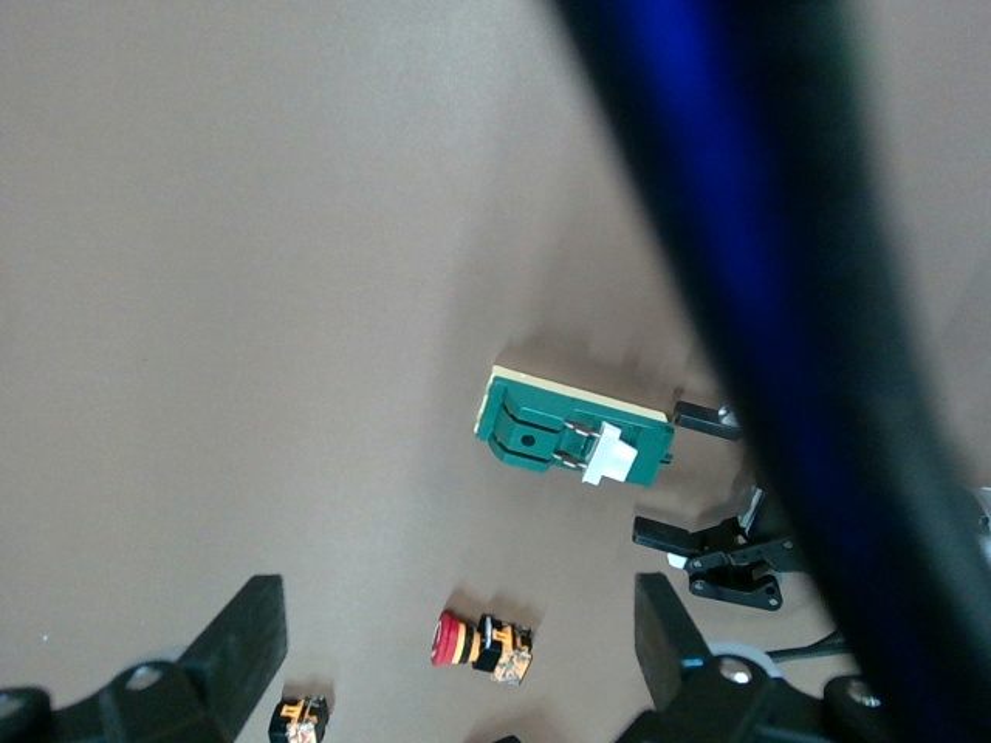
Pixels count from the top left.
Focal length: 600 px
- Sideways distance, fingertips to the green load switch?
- right: 35mm
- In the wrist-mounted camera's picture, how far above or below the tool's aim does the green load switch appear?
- up: 8mm
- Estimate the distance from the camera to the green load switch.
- 353mm
